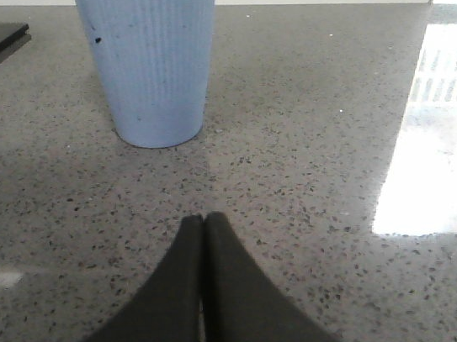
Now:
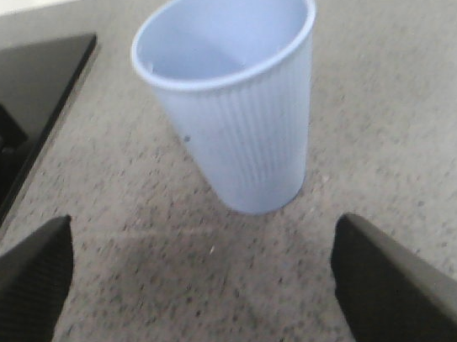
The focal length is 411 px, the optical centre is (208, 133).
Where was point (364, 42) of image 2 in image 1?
[268, 58]
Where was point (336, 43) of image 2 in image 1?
[245, 56]
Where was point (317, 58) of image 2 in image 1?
[228, 63]
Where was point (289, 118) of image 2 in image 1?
[193, 34]
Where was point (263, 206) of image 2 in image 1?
[159, 136]
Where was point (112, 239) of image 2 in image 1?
[0, 157]
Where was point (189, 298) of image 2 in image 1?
[70, 199]
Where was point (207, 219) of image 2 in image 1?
[104, 149]
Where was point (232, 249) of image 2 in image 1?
[123, 169]
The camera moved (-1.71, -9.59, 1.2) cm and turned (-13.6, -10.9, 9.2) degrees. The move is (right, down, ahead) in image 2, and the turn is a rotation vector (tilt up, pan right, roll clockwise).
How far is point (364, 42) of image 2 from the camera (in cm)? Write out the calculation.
Match in image 1: (268, 58)
Lens distortion: small
Without the rotation = (268, 58) rotated by (13.6, 10.9, -9.2) degrees = (336, -73)
Shift in y = -73 − 42 = -115 px
Pixels from centre = -73 − 133 = -206 px
Depth = (focal length × move down − pixels from centre × move ahead) ÷ shift = (411 × (-9.59) − (-206) × 1.2) ÷ (-115) = (-3941.49 − (-247.2)) ÷ (-115) = -3694.29 ÷ (-115) = 32.1 cm
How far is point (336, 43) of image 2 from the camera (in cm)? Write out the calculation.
Match in image 1: (245, 56)
Lens distortion: small
Without the rotation = (245, 56) rotated by (13.6, 10.9, -9.2) degrees = (310, -69)
Shift in y = -69 − 43 = -112 px
Pixels from centre = -69 − 133 = -202 px
Depth = (focal length × move down − pixels from centre × move ahead) ÷ shift = (411 × (-9.59) − (-202) × 1.2) ÷ (-112) = (-3941.49 − (-242.4)) ÷ (-112) = -3699.09 ÷ (-112) = 33.0 cm
